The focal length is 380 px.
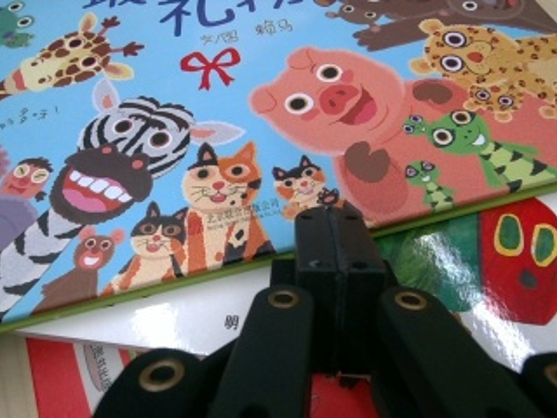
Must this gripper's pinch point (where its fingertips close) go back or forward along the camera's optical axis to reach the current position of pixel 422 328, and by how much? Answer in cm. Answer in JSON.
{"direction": "back", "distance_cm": 5.7}

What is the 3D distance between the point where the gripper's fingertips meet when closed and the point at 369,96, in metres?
0.04

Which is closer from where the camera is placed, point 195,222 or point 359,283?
point 359,283

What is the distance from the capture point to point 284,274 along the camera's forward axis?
80mm

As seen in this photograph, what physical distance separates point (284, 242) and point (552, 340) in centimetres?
7.5

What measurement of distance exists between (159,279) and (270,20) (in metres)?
0.11

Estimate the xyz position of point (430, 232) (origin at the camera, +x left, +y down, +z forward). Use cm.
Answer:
(-4.5, 0.7, 11.1)

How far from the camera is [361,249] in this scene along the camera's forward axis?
7.3 centimetres

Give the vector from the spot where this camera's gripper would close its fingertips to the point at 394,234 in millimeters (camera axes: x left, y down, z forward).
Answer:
(-21, 1, -9)

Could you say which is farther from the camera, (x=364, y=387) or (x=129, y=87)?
(x=129, y=87)

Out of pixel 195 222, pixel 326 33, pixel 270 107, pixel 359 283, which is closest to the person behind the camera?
pixel 359 283

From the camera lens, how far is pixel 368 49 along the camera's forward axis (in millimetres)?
130

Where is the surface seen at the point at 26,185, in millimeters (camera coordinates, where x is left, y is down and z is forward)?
(72, -7, 109)

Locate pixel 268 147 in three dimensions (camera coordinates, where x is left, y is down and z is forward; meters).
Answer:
(0.003, -0.018, 0.109)

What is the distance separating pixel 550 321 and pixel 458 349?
69mm

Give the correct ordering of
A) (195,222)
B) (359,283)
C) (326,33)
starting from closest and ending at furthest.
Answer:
(359,283), (195,222), (326,33)

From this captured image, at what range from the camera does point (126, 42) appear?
0.15m

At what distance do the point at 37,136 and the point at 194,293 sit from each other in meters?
0.07

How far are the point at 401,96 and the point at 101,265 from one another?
97mm

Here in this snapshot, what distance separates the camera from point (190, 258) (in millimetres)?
95

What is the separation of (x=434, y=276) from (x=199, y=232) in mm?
66

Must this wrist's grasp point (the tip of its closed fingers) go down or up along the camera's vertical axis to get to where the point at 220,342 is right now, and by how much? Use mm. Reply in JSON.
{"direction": "down", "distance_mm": 29}

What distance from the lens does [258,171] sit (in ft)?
0.34

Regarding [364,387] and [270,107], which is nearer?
[364,387]

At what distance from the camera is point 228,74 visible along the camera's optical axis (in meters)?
0.13

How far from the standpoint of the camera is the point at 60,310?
0.09 metres

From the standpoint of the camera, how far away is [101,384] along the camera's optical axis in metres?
0.12
